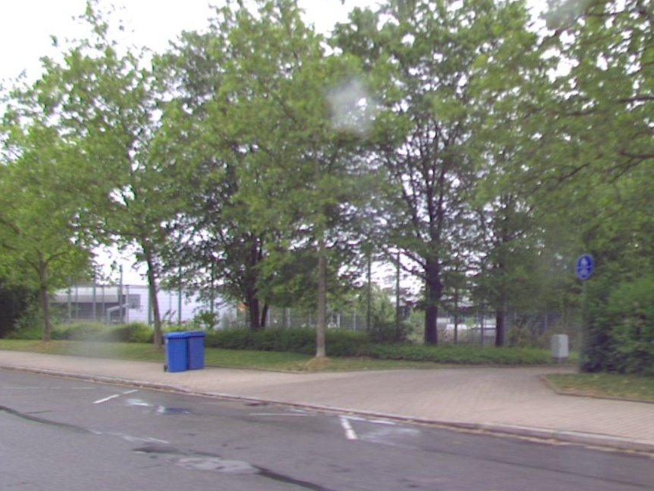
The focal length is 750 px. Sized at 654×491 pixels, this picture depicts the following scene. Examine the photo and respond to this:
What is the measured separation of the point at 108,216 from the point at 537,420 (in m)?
21.8

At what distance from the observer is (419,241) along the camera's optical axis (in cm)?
2305

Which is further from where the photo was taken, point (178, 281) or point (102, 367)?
point (178, 281)

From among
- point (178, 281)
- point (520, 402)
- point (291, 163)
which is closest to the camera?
point (520, 402)

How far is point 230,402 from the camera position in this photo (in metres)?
15.2

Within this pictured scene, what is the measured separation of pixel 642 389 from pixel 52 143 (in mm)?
27728

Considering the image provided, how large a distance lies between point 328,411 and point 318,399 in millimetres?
1488

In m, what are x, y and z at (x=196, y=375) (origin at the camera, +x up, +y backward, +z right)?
(-3.39, -20.70, -3.40)

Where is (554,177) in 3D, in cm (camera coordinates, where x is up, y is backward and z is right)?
(150, -1657, 514)

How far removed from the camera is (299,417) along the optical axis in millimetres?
12180

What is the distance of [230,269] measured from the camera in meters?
28.1

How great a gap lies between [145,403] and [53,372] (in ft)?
31.5

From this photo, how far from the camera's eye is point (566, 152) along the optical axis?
16.1 meters

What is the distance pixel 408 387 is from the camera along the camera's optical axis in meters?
15.9

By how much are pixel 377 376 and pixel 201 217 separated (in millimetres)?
11403

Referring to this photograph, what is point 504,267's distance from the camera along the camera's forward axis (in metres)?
27.1

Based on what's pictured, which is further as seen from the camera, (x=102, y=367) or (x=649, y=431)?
(x=102, y=367)

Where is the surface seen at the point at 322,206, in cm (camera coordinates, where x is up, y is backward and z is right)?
(106, -2196, -7)

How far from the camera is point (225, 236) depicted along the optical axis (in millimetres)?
32332

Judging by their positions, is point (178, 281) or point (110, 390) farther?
point (178, 281)

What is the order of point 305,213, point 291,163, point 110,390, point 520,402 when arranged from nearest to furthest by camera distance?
point 520,402 < point 110,390 < point 305,213 < point 291,163

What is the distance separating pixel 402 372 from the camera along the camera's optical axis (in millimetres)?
19333

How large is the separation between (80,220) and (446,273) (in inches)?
480
